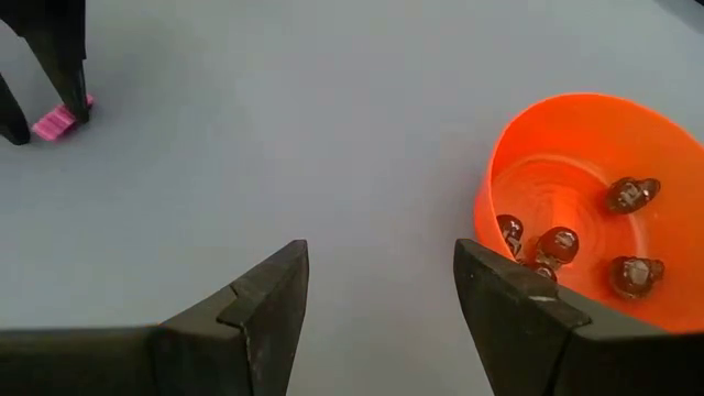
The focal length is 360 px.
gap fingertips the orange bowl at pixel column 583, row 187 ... 6.3 in.
